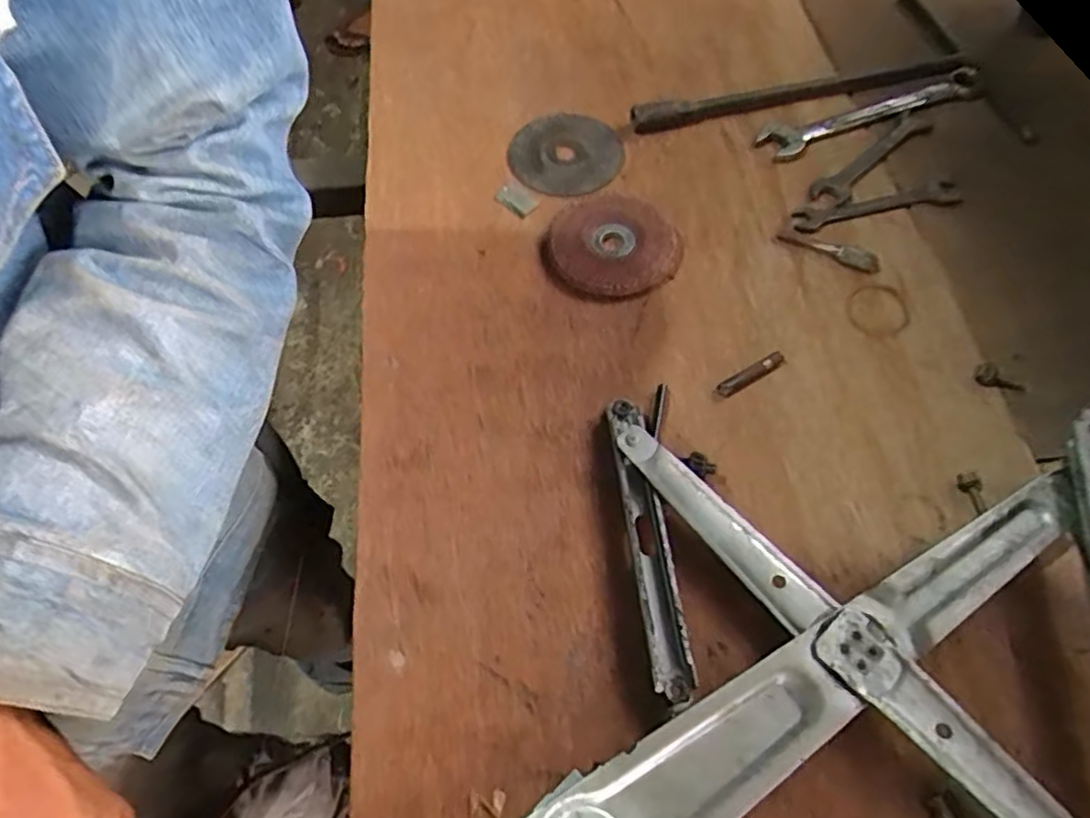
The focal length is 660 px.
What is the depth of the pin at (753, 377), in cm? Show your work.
Edges: (715, 395), (784, 355)
Actual size across the view ~ 4.8 cm
Apparent size = sqrt((784 - 715)**2 + (395 - 355)**2) = 80 px
Distance = focal length * actual size / apparent size = 660 * 4.8 / 80 = 39.6 cm
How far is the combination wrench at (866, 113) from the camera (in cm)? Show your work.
Edges: (755, 146), (976, 81)
Actual size across the view ~ 17.0 cm
Apparent size = sqrt((976 - 755)**2 + (146 - 81)**2) = 230 px
Distance = focal length * actual size / apparent size = 660 * 17.0 / 230 = 48.8 cm
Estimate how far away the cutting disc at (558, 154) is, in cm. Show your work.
Edges: (506, 154), (624, 154)
Actual size across the view ~ 8.9 cm
Apparent size = 624 - 506 = 118 px
Distance = focal length * actual size / apparent size = 660 * 8.9 / 118 = 49.8 cm
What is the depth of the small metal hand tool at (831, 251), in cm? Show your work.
Edges: (780, 233), (879, 270)
Actual size across the view ~ 7.1 cm
Apparent size = sqrt((879 - 780)**2 + (270 - 233)**2) = 106 px
Distance = focal length * actual size / apparent size = 660 * 7.1 / 106 = 44.2 cm
